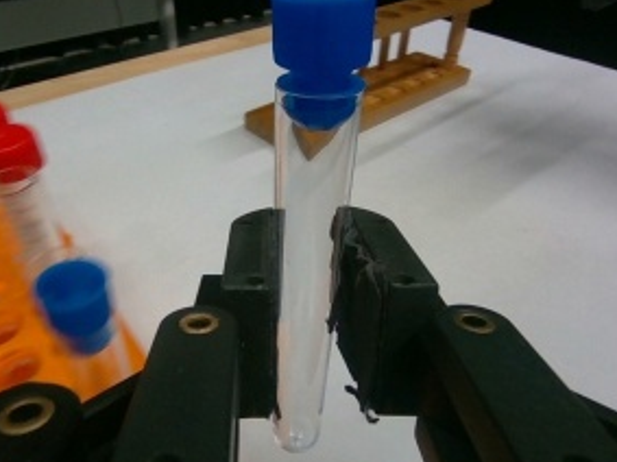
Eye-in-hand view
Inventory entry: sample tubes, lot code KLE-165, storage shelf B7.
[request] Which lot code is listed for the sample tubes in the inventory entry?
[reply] The lot code listed for the sample tubes is KLE-165.
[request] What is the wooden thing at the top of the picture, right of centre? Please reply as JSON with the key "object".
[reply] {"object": "wooden test tube rack"}
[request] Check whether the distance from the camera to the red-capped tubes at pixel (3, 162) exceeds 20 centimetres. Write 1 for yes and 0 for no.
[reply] 0
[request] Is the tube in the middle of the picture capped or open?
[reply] Capped
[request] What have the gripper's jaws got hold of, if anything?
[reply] A clear tube with a blue cap
